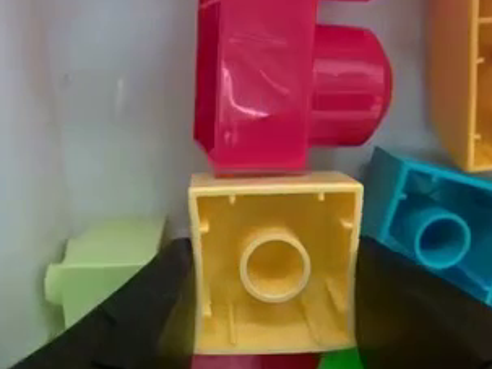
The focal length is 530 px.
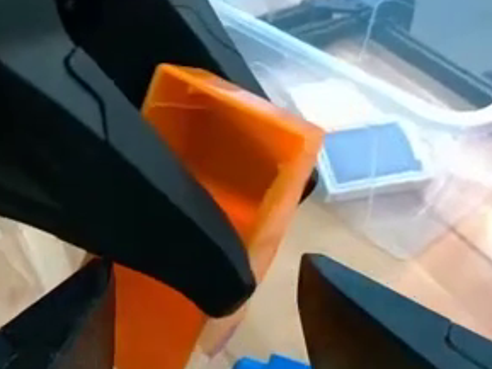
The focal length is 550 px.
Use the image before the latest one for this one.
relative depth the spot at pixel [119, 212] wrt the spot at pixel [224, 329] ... 4 cm.
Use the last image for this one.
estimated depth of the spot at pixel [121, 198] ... 10 cm.
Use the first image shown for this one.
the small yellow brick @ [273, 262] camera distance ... 10 cm.
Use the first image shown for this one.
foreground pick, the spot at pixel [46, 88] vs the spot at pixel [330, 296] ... The spot at pixel [330, 296].
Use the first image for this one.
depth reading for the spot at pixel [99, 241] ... 12 cm.
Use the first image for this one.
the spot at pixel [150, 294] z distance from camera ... 8 cm.
